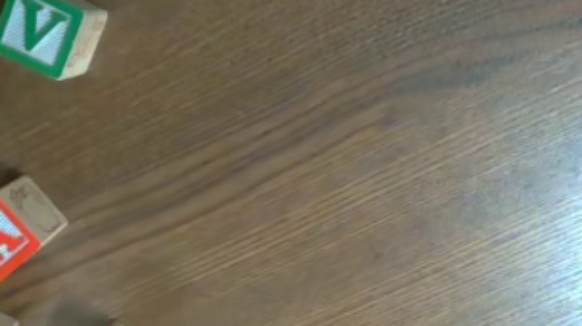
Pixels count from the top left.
| range to pixel x=331, y=154 | 28 cm |
| pixel x=500, y=169 depth value | 28 cm |
| camera-to-pixel x=500, y=185 distance | 28 cm |
| pixel x=508, y=275 depth | 29 cm |
| pixel x=214, y=48 camera range | 27 cm |
